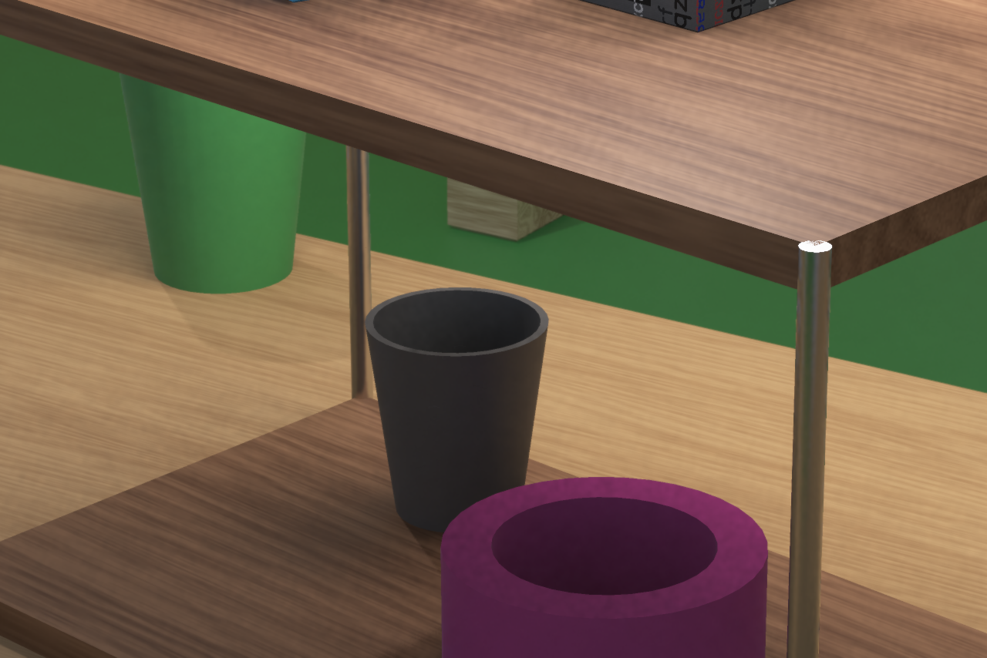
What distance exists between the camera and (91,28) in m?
1.140

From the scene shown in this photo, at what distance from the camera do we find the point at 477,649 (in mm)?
1173

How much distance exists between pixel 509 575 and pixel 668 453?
0.252 m

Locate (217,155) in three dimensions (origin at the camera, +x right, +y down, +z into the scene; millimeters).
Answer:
(-119, -75, 1546)

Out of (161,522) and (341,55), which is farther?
(161,522)

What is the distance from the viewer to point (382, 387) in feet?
4.283

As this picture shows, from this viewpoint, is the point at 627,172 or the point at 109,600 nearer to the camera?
the point at 627,172

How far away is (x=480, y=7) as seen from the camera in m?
1.152

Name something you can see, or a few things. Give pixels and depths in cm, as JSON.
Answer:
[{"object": "cup", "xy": [456, 395], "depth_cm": 128.8}]

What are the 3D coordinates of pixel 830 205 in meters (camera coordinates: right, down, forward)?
(0.092, -0.034, 0.979)

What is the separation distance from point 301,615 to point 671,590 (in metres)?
0.156

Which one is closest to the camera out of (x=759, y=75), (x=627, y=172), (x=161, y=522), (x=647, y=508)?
(x=627, y=172)

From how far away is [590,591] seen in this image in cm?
124.6

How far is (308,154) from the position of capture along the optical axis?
3753 mm

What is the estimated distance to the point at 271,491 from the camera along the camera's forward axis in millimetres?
1353

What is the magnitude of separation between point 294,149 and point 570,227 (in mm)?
1984

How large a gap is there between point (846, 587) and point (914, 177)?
30.6 centimetres

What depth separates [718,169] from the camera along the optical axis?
3.302 ft
